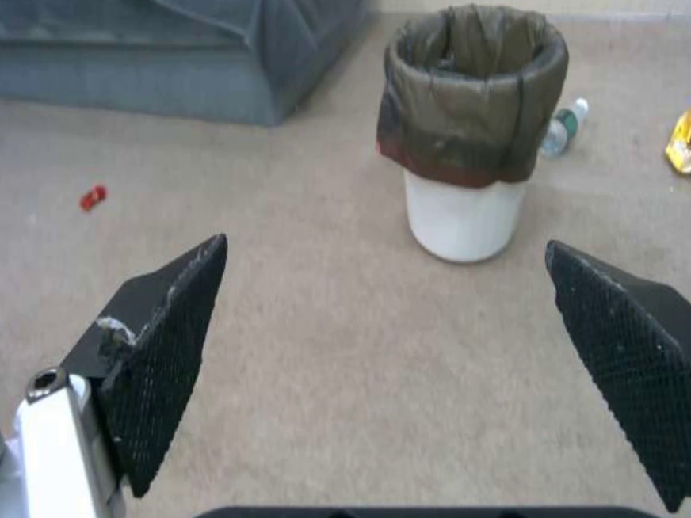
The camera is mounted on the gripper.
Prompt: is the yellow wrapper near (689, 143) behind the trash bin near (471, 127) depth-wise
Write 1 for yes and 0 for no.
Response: 1

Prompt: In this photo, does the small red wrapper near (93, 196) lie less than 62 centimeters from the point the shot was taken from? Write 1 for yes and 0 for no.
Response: 0

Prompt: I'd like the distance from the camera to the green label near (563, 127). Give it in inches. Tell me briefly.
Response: Measured from the camera, the green label near (563, 127) is 32.1 inches away.

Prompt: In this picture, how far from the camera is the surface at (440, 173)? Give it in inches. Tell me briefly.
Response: Looking through the camera, the surface at (440, 173) is about 22.4 inches away.

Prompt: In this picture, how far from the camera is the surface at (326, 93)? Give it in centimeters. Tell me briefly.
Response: Seen from the camera, the surface at (326, 93) lies at a depth of 117.6 centimeters.

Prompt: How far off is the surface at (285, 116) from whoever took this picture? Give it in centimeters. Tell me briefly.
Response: The surface at (285, 116) is at a depth of 109.6 centimeters.

